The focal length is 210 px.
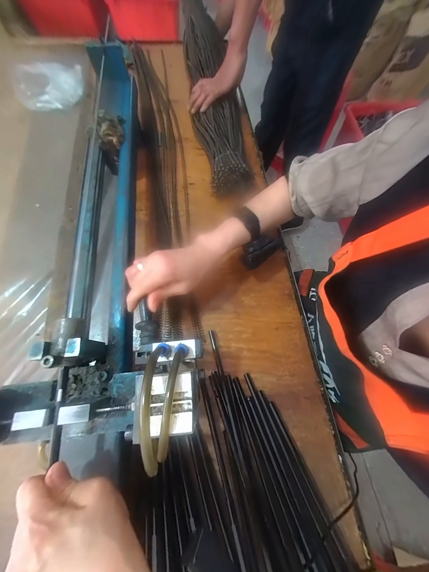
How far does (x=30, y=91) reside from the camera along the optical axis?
1.742 ft

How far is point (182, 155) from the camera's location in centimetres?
51.2

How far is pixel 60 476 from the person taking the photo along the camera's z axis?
19.3 cm

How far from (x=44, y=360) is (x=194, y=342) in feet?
0.48

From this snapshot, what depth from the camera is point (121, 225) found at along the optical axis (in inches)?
13.88

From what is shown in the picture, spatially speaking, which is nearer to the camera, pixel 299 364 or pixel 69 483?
pixel 69 483

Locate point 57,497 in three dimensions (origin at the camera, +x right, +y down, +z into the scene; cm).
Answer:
(-13.2, 17.8, 18.2)

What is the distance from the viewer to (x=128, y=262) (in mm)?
324

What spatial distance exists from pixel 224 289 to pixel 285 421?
235mm

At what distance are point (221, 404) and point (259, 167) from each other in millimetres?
520

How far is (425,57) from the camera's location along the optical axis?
3.531 ft

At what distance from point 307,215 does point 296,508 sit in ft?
1.43

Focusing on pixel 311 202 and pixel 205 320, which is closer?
pixel 311 202

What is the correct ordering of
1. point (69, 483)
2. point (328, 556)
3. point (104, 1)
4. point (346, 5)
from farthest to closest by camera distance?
1. point (104, 1)
2. point (346, 5)
3. point (328, 556)
4. point (69, 483)

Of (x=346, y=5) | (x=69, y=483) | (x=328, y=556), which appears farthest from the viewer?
(x=346, y=5)

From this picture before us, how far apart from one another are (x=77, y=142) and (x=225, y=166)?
345mm

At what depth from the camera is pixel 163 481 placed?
0.963ft

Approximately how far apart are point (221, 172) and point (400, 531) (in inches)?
54.30

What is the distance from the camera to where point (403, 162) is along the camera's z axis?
0.549ft

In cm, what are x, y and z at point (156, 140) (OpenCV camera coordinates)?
(-14.3, -36.6, 50.9)

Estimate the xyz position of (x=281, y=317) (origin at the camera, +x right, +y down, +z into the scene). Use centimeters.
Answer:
(12.6, 5.8, 38.4)

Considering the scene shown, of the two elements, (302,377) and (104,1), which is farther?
(104,1)

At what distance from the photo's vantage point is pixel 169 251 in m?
0.29
